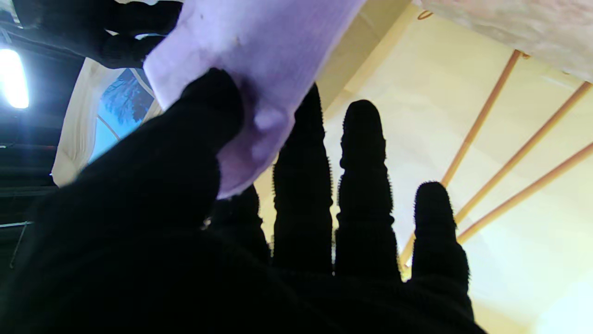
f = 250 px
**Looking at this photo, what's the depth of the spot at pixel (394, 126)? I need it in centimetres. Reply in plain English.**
Roughly 48.2 cm from the viewpoint.

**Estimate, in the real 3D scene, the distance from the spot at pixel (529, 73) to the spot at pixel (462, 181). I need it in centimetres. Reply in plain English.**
My estimate is 18.5 cm.

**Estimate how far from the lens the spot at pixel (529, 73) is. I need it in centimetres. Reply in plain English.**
37.1 cm from the camera.

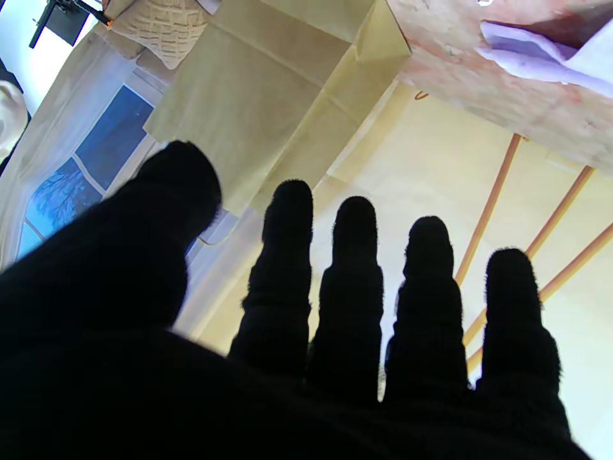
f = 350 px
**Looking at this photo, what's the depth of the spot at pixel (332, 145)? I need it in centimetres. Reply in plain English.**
Roughly 42.4 cm from the viewpoint.

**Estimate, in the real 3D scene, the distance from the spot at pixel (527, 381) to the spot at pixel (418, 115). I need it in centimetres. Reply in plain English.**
My estimate is 53.6 cm.

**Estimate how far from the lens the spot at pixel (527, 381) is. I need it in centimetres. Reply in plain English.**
9.6 cm from the camera.

